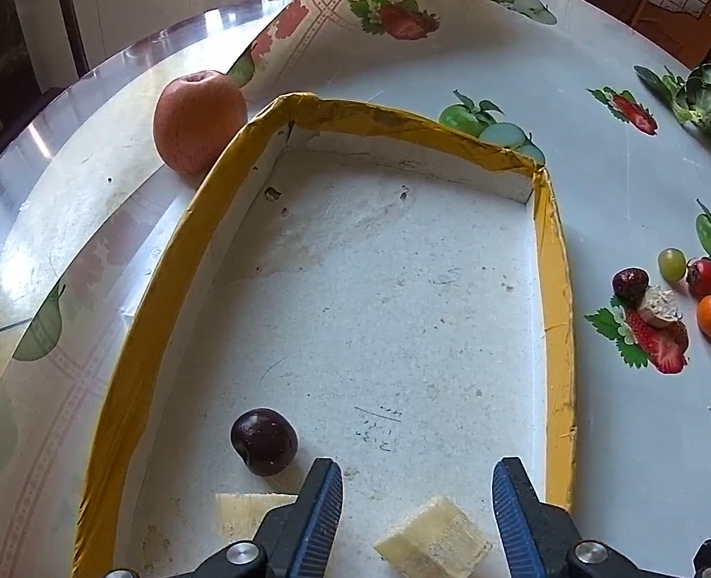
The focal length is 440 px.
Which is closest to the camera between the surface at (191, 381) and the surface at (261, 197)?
surface at (191, 381)

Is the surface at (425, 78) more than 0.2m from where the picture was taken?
yes

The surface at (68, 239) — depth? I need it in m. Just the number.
0.295

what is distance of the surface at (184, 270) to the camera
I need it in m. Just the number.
0.201

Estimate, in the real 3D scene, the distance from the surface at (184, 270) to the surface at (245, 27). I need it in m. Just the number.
0.494

